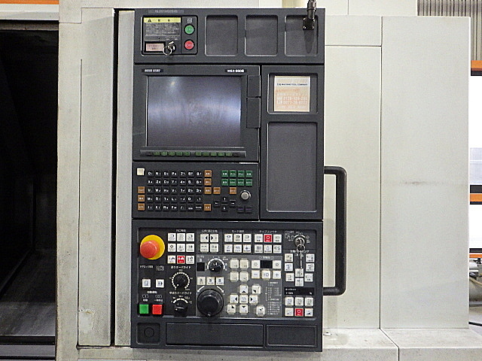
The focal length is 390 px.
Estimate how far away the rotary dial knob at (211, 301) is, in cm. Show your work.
Opposite edges: (209, 289), (209, 317)
Actual span ≈ 6.4 cm
Apparent span = 317 - 289 = 28 px
Depth = focal length × actual span / apparent span = 390 × 6.4 / 28 = 89.1 cm
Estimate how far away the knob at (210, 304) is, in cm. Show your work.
Opposite edges: (210, 289), (210, 317)
Actual span ≈ 6.4 cm
Apparent span = 317 - 289 = 28 px
Depth = focal length × actual span / apparent span = 390 × 6.4 / 28 = 89.1 cm
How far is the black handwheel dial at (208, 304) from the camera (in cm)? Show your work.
Opposite edges: (210, 289), (210, 317)
Actual span ≈ 6.4 cm
Apparent span = 317 - 289 = 28 px
Depth = focal length × actual span / apparent span = 390 × 6.4 / 28 = 89.1 cm
